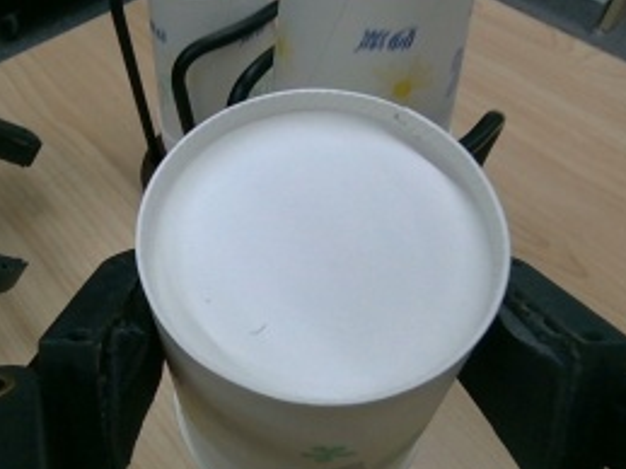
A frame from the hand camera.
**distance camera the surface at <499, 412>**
8.6 cm

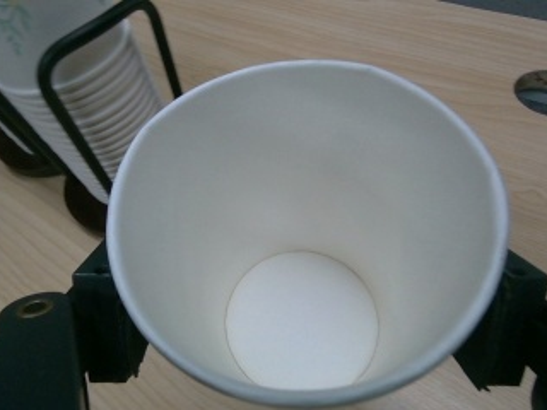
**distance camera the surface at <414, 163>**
8.3 cm

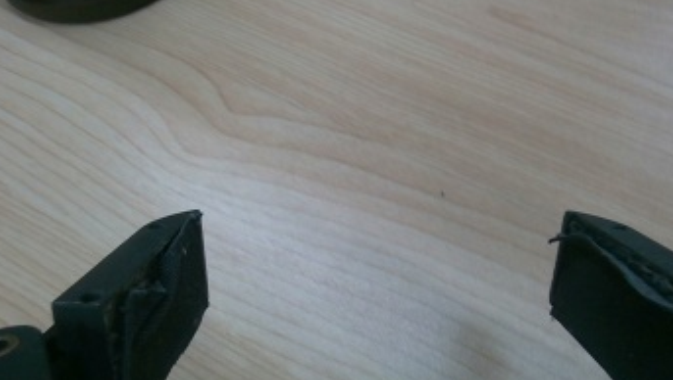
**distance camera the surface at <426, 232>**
14.9 cm

